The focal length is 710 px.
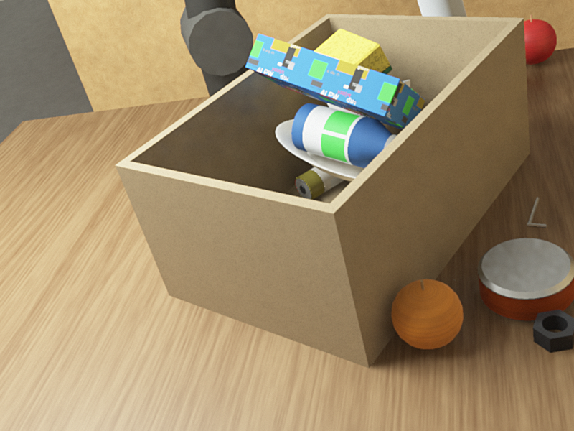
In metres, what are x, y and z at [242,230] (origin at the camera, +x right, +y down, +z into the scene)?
(-0.039, 0.014, 0.632)

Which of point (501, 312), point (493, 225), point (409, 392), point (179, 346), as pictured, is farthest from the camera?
point (493, 225)

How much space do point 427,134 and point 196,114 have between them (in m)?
0.25

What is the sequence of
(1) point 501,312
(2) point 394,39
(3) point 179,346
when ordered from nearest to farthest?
(1) point 501,312 < (3) point 179,346 < (2) point 394,39

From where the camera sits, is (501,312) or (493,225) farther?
(493,225)

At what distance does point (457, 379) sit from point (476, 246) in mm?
181

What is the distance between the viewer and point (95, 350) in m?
0.74

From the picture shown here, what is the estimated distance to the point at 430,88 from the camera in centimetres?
88.2

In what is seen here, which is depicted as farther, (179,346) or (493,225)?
(493,225)

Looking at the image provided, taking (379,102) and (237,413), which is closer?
(237,413)

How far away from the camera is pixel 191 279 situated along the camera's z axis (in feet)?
2.42

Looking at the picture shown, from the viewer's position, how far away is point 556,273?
2.073ft

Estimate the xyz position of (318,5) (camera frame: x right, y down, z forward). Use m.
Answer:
(0.061, -0.403, 1.369)

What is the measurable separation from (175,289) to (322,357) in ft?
0.65

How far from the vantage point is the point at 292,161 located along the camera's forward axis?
0.91 m

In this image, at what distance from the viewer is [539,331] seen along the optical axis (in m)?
0.60

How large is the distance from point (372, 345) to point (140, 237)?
38.6cm

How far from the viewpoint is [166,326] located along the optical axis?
74.8cm

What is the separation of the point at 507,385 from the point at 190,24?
0.65 meters

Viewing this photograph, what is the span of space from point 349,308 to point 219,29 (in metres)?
0.52

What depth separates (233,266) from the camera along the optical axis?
2.214 feet

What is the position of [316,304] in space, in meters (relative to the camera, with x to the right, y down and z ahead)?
(0.026, 0.079, 0.629)

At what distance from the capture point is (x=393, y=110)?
2.226 feet
